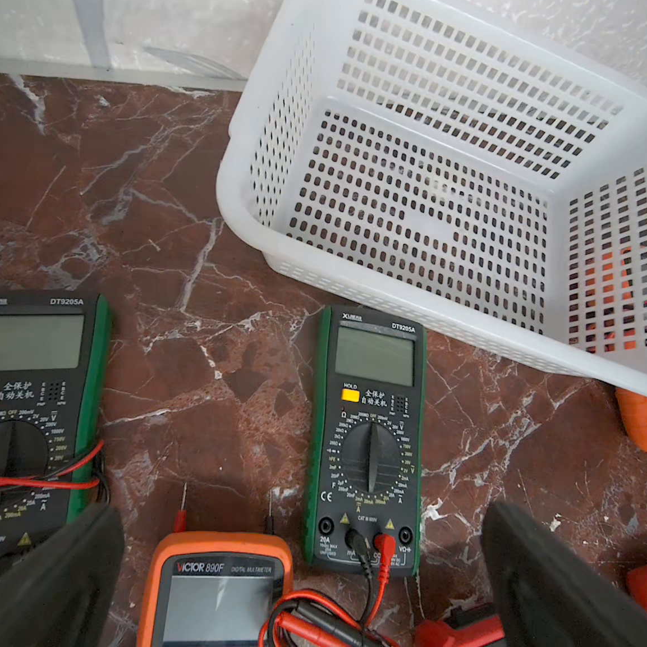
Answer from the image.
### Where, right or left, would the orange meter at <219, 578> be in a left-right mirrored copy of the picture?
Right.

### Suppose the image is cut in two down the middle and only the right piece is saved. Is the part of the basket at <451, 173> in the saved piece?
Yes.

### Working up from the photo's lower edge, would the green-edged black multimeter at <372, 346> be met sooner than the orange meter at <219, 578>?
No.

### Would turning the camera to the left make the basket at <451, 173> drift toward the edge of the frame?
Yes.

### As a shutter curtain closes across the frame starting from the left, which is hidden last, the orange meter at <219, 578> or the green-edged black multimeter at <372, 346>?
The green-edged black multimeter.

